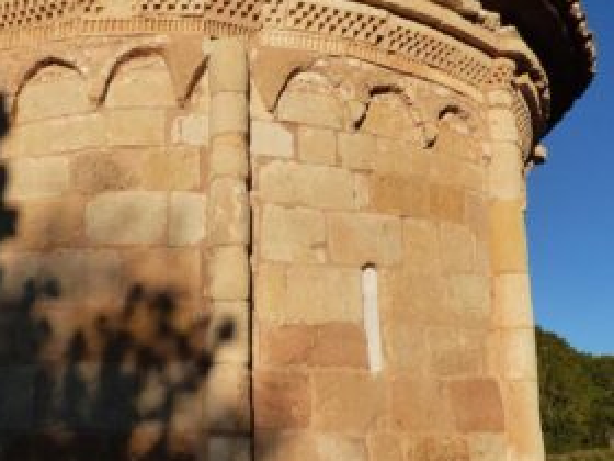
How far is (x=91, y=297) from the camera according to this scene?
4145 millimetres

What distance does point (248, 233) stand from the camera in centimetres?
418

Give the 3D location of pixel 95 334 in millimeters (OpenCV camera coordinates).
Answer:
(-1143, 563, 4094)

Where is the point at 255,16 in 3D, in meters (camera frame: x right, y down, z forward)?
(-0.30, -1.23, 4.54)

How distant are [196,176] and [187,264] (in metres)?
0.50

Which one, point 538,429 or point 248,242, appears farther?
point 538,429

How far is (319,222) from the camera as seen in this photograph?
448 cm

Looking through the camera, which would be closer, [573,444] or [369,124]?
[369,124]

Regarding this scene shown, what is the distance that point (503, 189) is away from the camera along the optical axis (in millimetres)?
5531

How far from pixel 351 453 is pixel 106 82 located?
249 centimetres

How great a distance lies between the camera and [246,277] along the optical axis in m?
4.09

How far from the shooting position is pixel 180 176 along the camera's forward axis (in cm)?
428

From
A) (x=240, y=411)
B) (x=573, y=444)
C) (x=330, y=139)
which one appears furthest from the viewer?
(x=573, y=444)

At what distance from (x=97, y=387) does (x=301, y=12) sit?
97.3 inches

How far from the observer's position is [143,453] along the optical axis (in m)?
3.93

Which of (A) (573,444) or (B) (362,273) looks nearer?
(B) (362,273)

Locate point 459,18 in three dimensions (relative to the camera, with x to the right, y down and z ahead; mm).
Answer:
(994, -1394, 5325)

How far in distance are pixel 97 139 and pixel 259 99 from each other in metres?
0.95

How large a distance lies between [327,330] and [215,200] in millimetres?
955

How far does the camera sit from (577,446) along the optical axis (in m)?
49.3

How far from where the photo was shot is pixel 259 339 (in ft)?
13.7

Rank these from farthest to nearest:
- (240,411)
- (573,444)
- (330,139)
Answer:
1. (573,444)
2. (330,139)
3. (240,411)

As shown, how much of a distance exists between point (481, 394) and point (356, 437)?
1.07 m
